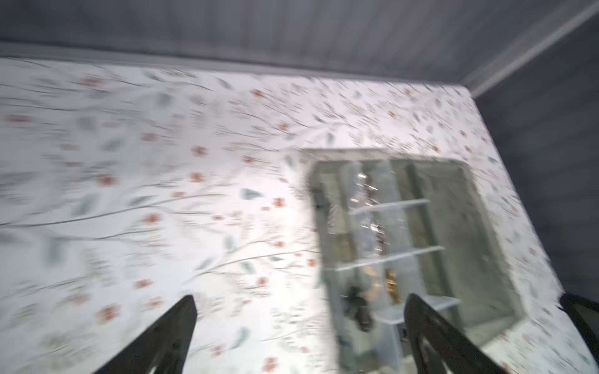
<question>Depth of the spot at (390, 55) from the viewer? Roughly is fine.</question>
<answer>Around 477 millimetres</answer>
<question>Compute the depth of the spot at (129, 222) in camera coordinates. Roughly is fine.</question>
<answer>Around 269 millimetres</answer>
<question>need distance the spot at (513, 248) to the spot at (390, 55)
Roughly is fine.</question>
<answer>Around 483 millimetres</answer>
<question>How far into the scene is the spot at (92, 346), counting from the camera? Roughly is fine.</question>
<answer>Around 225 millimetres</answer>
<question>Which is nearer to the camera, would you say: the spot at (333, 268) or the spot at (344, 40)?</question>
<answer>The spot at (333, 268)</answer>
<question>I want to know how far the spot at (513, 248) is from the camera. Roughly is fine.</question>
<answer>Around 461 millimetres</answer>
<question>How far is it from the spot at (129, 222) over to the spot at (344, 40)? Roughly is fine.</question>
<answer>Around 465 millimetres</answer>
